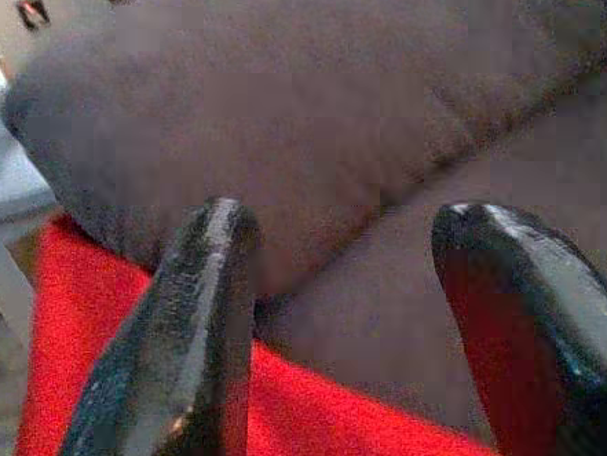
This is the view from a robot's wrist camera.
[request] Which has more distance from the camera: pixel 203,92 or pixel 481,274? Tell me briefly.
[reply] Pixel 203,92, I'd say.
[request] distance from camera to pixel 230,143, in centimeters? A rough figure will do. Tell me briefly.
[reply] About 33 centimetres from the camera.
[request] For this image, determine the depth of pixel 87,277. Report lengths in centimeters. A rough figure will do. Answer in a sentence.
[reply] It's about 33 centimetres away.
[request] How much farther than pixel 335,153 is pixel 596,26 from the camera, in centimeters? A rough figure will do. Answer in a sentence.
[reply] I'd say 17 centimetres.
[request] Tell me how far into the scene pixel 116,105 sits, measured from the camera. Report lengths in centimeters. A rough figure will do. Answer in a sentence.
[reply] It's about 33 centimetres away.
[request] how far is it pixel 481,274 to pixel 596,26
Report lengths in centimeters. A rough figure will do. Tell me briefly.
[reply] Looks like 55 centimetres.
